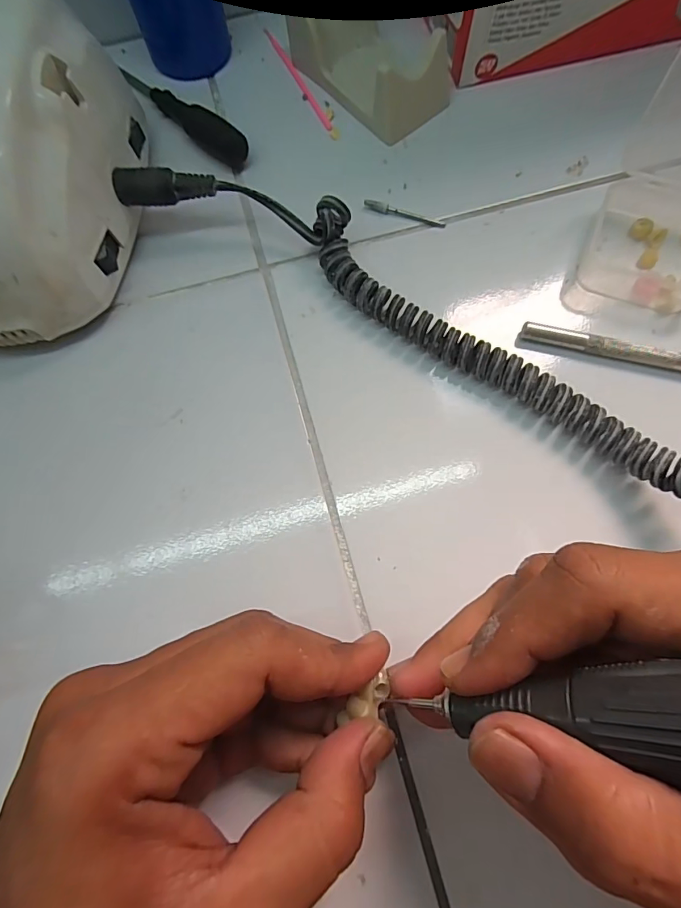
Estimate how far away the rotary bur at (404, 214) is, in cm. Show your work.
Edges: (363, 202), (444, 228)
Actual size ≈ 4.4 cm
Apparent size = √((444 - 363)² + (228 - 202)²) = 85 px
Focal length ≈ 450 px
Depth = focal length · actual size / apparent size = 450 · 4.4 / 85 = 23.3 cm
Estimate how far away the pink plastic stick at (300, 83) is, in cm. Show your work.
Edges: (264, 29), (335, 136)
Actual size ≈ 7.5 cm
Apparent size = √((335 - 264)² + (136 - 29)²) = 128 px
Depth = focal length · actual size / apparent size = 450 · 7.5 / 128 = 26.4 cm
